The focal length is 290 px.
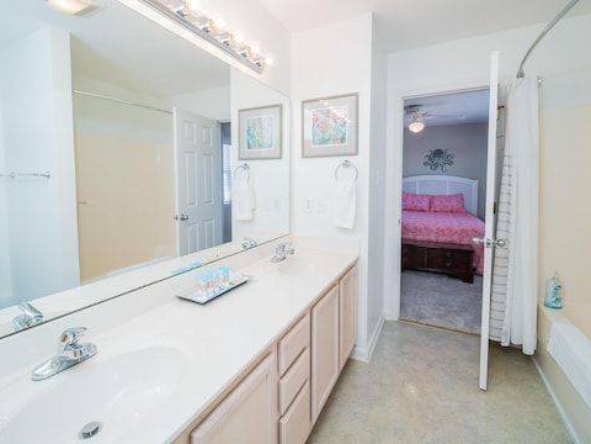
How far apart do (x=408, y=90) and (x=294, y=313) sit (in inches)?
91.0

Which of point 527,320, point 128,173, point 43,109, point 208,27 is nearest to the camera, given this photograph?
point 43,109

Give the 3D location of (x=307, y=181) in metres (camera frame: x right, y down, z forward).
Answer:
(0.09, -0.31, 2.25)

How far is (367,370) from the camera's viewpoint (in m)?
2.02

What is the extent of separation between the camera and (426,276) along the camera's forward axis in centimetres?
386

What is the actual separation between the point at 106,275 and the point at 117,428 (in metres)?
0.61

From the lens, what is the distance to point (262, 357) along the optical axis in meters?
0.95

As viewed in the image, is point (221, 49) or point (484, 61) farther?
point (484, 61)

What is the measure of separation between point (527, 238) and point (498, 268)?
0.92 feet

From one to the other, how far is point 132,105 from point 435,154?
6.05m

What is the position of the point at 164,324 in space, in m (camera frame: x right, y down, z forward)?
(-0.48, 0.37, 1.06)

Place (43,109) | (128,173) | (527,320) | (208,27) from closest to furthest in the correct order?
1. (43,109)
2. (128,173)
3. (208,27)
4. (527,320)

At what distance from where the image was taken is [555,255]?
7.12 feet

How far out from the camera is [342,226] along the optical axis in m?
2.09

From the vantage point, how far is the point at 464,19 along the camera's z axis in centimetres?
206

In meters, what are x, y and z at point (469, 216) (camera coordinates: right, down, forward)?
(2.94, -0.09, 4.83)

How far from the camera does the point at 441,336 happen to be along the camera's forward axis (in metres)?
2.46

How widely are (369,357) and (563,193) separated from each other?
189 centimetres

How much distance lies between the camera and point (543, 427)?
153cm

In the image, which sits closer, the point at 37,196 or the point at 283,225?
the point at 37,196

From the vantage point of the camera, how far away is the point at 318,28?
6.95 feet

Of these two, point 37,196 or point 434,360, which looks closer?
point 37,196

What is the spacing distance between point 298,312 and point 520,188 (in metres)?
1.89
